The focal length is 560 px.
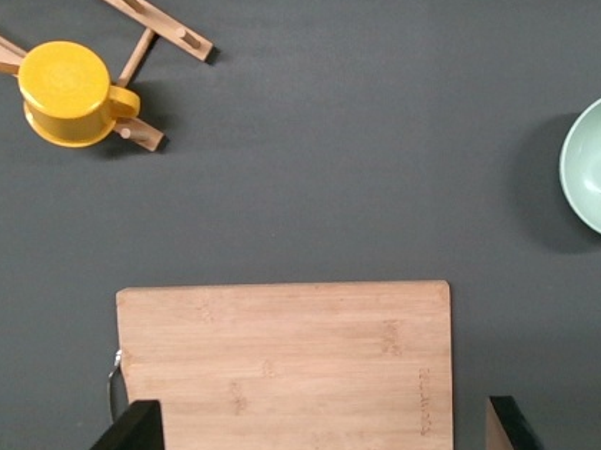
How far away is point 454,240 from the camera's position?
0.530 metres

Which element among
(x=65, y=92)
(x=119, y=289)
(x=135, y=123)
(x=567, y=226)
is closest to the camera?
(x=65, y=92)

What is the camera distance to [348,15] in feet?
1.739

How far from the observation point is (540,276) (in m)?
0.520

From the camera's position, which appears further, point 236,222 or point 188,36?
point 236,222

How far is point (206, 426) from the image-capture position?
0.572 meters

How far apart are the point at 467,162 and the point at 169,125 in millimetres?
295

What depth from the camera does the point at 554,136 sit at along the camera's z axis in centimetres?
50.9

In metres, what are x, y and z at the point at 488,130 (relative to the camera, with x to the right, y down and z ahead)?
(0.181, -0.091, 0.518)

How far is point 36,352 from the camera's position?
1.981 ft

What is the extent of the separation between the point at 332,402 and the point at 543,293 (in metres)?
0.234

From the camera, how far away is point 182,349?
1.865 ft

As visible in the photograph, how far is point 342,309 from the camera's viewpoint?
0.541m

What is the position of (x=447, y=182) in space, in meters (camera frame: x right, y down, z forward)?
(0.143, -0.042, 0.527)

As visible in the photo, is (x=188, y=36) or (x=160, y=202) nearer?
(x=188, y=36)

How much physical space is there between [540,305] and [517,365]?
6.4 centimetres

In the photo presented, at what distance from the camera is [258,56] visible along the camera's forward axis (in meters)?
0.546

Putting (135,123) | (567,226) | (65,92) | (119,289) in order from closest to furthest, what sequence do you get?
(65,92), (567,226), (135,123), (119,289)

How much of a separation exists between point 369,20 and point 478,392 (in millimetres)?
381

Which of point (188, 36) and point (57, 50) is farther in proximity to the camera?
point (188, 36)

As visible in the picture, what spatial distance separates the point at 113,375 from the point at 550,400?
1.455 ft

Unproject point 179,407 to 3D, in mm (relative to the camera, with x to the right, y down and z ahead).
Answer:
(-120, 185, 574)

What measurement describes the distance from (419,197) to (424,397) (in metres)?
0.197
